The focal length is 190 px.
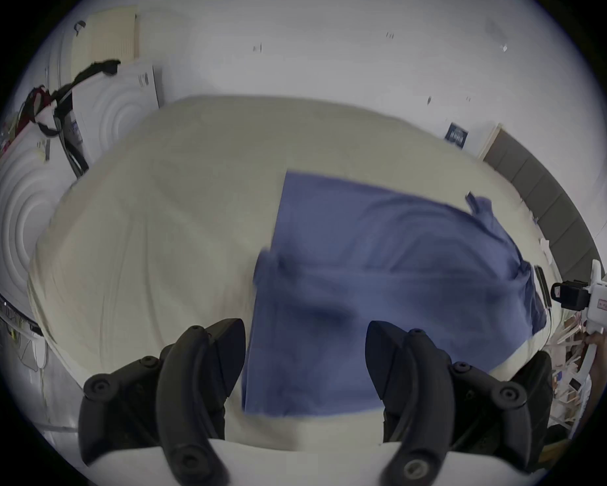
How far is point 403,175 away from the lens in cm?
36.8

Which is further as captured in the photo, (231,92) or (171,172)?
(231,92)

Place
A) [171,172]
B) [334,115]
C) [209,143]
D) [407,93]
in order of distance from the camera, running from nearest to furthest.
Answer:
[171,172] < [209,143] < [334,115] < [407,93]

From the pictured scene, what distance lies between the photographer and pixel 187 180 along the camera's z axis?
273 mm

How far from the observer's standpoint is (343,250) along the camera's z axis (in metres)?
0.222

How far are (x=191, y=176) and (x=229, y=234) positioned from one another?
0.532ft

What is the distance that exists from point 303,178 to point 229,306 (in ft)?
0.739

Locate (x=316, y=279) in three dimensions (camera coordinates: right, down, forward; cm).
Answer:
(1.4, 3.8, 19.4)

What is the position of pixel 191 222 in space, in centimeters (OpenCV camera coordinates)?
(-15.2, -2.8, 22.4)

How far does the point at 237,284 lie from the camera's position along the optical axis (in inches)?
7.34

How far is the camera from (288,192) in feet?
0.891

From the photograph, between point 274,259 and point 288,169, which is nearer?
point 274,259

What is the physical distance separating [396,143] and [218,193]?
0.543 m

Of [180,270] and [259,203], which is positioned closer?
[180,270]

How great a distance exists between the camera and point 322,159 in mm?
347

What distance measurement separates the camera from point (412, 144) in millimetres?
537

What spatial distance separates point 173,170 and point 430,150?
81.7cm

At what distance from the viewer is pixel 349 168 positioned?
34.1 centimetres

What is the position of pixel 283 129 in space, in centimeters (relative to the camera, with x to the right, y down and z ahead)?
(-5.1, -29.0, 42.1)

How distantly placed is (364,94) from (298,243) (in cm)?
102.6

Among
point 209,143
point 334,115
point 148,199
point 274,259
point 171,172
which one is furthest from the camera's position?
point 334,115

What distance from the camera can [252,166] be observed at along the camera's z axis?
307 millimetres

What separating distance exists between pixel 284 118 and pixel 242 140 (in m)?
0.202
